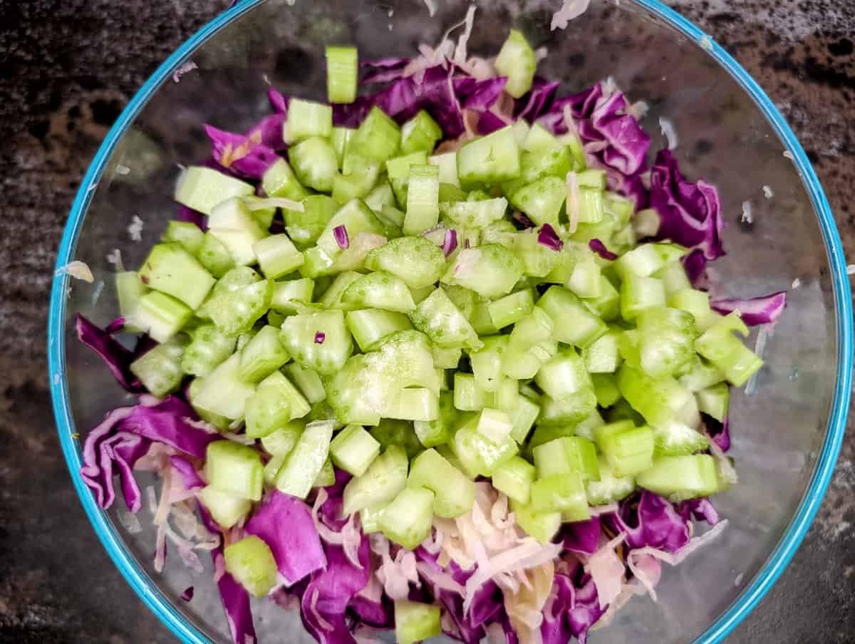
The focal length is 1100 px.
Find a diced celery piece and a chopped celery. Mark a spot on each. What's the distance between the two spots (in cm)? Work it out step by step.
Diced celery piece: at (681, 477), depth ~ 28.6 cm
Chopped celery: at (484, 270), depth ~ 26.6 cm
Gap in the image plane ~ 7.4 cm
Depth gap = 28.6 - 26.6 = 2.0 cm
Total distance = sqrt(gap in the image plane**2 + depth gap**2) = sqrt(7.4**2 + 2.0**2) = 7.7 cm
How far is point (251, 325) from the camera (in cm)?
28.0
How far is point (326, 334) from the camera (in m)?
0.267
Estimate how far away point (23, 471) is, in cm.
33.9
